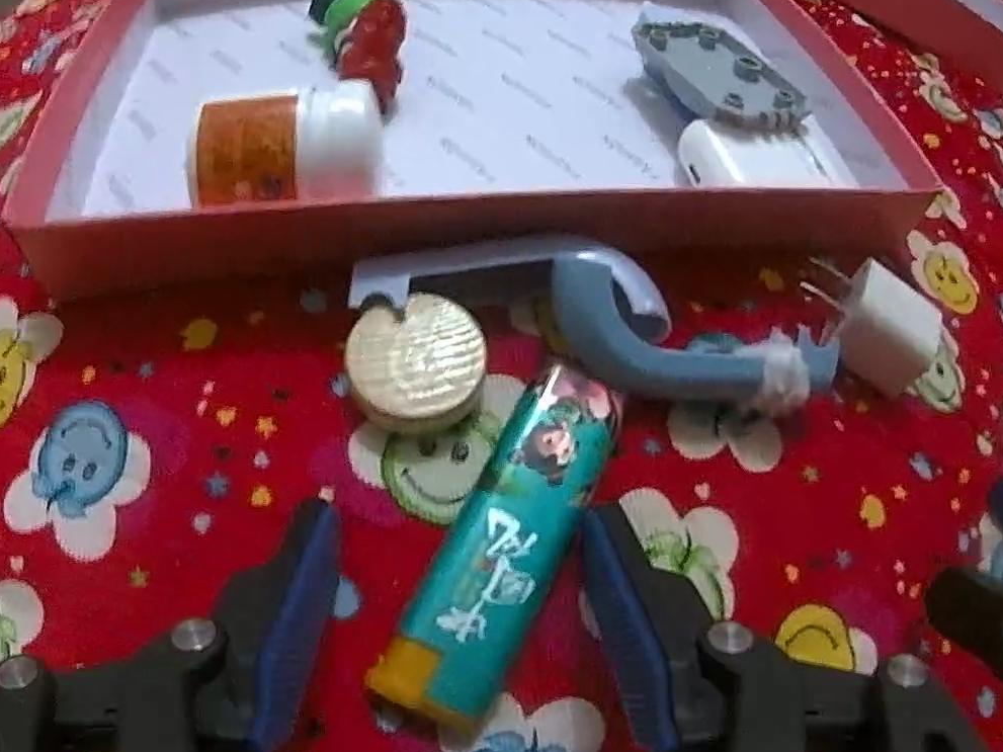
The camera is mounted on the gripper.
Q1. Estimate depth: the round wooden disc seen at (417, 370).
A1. Around 5.2 inches.

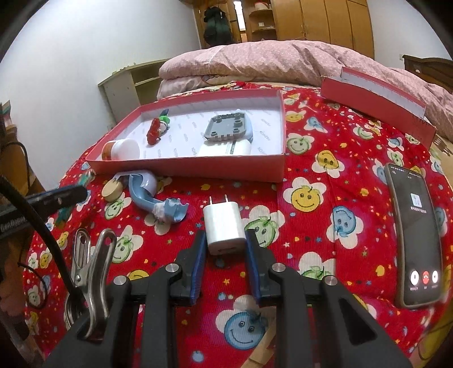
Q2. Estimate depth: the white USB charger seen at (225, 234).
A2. Around 4.1 inches.

